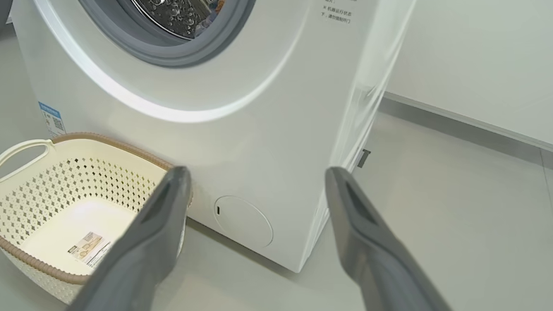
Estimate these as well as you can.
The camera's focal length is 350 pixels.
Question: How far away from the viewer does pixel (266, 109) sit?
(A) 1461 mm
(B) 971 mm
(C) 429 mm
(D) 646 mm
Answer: C

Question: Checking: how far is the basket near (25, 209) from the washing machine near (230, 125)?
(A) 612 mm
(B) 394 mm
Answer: B

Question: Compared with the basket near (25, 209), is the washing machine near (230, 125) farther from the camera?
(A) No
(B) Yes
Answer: A

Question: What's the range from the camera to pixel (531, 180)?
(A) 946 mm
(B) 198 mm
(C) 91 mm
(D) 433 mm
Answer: A

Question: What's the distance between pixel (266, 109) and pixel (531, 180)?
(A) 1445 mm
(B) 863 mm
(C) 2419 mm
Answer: B

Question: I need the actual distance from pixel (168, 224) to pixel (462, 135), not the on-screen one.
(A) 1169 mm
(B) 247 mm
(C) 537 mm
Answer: A

